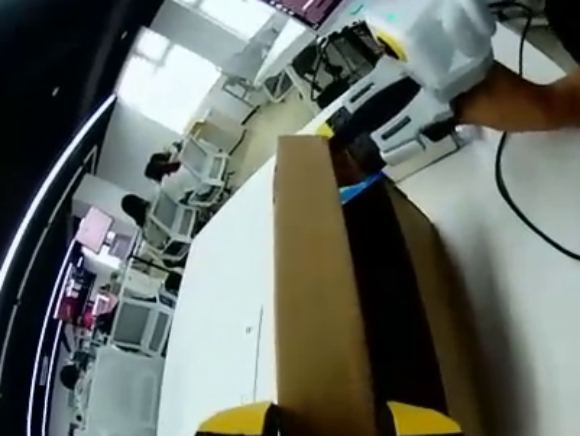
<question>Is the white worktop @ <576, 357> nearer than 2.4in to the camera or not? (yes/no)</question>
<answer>No.</answer>
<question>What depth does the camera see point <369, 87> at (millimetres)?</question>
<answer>230mm.</answer>
